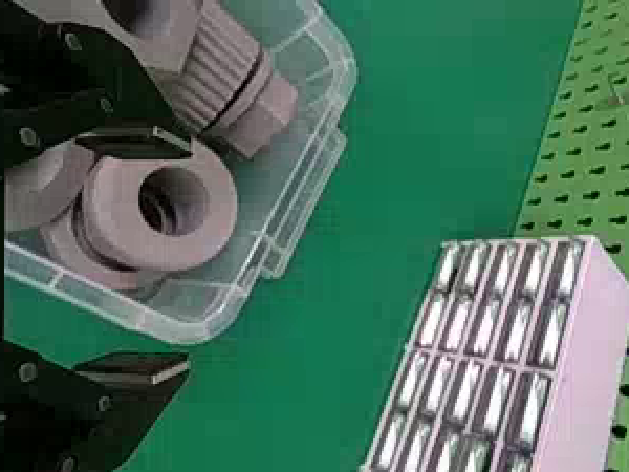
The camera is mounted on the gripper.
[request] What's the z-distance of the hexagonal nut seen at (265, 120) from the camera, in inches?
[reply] approx. 15.2 in
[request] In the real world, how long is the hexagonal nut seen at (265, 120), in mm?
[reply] approx. 75 mm
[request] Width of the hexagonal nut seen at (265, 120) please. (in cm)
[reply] approx. 2.9 cm
